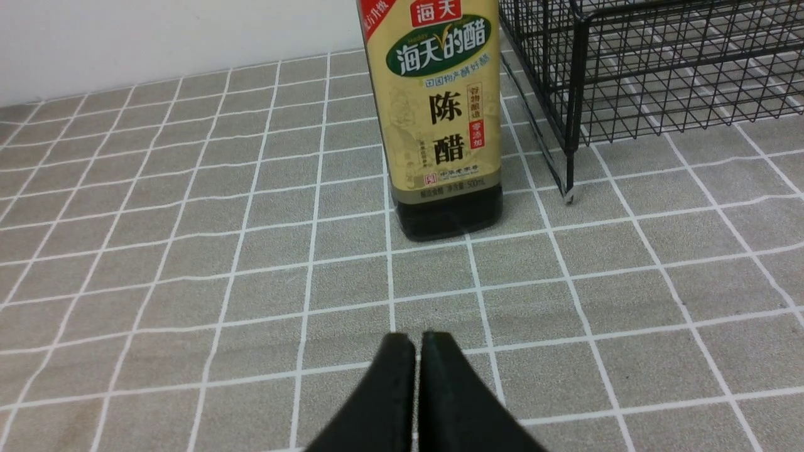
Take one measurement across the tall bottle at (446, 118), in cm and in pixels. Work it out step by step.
Actual size ≈ 6.2 cm
Edges: (378, 120), (499, 117)
Size in the image = √((499 − 378)² + (120 − 117)²) = 121 px
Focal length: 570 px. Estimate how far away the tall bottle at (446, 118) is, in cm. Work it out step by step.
Depth = focal length × actual size ÷ size in the image = 570 × 6.2 ÷ 121 = 29.2 cm
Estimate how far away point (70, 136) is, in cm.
51.3
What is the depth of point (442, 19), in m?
0.252
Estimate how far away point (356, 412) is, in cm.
8.4
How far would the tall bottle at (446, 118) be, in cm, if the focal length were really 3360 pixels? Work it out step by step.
Depth = focal length × actual size ÷ size in the image = 3360 × 6.2 ÷ 121 = 172.2 cm
